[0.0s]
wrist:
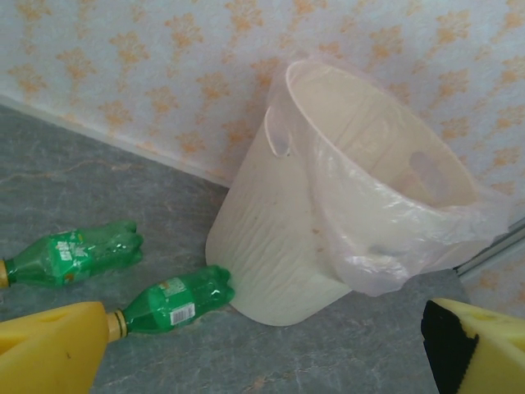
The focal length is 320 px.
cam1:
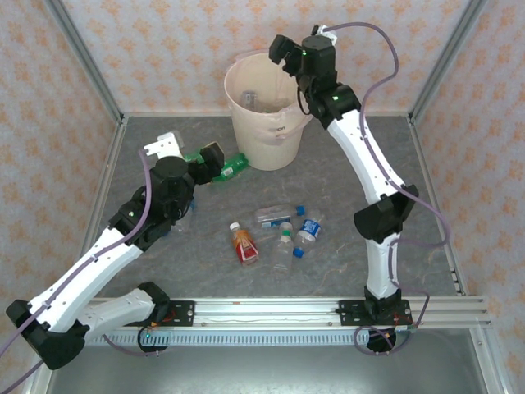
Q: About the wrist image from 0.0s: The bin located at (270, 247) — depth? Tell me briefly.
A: Around 368 mm.
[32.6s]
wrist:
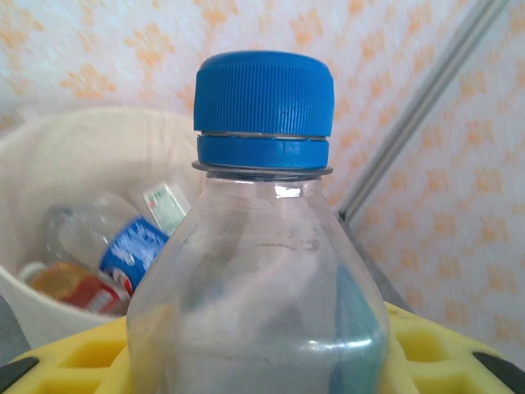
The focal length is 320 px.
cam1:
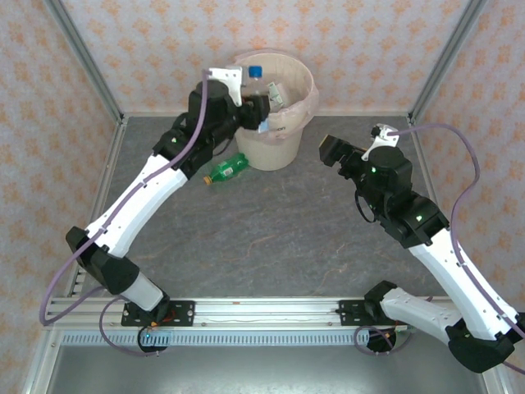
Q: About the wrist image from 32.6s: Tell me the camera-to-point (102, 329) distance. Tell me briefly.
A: About 74 mm.
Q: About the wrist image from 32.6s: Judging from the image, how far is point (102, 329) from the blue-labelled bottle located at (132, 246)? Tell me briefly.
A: Somewhere around 203 mm.
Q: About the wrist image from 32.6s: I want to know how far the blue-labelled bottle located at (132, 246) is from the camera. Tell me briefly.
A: Its depth is about 265 mm.
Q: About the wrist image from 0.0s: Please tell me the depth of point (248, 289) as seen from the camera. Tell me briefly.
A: Somewhere near 428 mm.
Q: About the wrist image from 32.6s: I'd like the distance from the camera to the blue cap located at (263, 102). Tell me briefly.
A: 65 mm from the camera.
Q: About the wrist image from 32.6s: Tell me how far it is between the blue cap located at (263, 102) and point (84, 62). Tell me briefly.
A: Around 401 mm, point to point.
